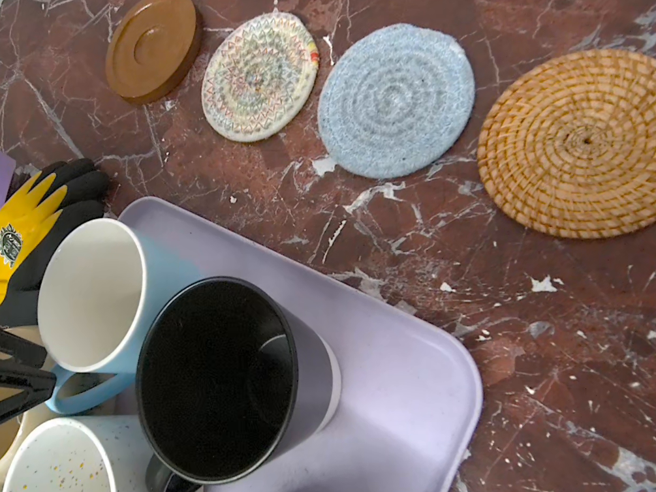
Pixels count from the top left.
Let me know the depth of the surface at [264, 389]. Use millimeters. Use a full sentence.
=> Measured from the camera, the surface at [264, 389] is 287 mm away.
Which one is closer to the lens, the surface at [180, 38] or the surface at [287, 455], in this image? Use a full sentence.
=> Of the surface at [180, 38] and the surface at [287, 455], the camera is closer to the surface at [287, 455].
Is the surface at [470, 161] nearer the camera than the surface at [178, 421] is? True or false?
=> False.
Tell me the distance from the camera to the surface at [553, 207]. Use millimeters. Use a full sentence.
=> The distance from the camera to the surface at [553, 207] is 271 mm.
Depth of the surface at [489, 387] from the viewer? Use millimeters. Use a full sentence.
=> By my estimate, the surface at [489, 387] is 260 mm from the camera.
